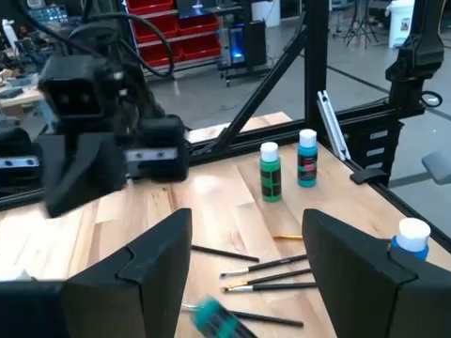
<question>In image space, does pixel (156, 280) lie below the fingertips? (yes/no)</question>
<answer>Yes.</answer>
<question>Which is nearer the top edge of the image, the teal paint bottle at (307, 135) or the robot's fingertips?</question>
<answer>The teal paint bottle at (307, 135).</answer>
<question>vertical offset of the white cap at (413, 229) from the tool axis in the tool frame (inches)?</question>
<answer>3.8 in down.</answer>
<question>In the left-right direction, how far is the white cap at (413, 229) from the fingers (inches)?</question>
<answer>6.9 in right.</answer>
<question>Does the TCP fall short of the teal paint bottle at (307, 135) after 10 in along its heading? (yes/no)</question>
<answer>Yes.</answer>
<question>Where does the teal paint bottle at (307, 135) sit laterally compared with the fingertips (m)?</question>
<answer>0.129 m right.</answer>
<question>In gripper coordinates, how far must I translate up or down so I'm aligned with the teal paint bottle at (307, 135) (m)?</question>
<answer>0.058 m down.</answer>
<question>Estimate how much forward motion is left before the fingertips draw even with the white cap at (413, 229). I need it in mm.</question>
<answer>160 mm.</answer>
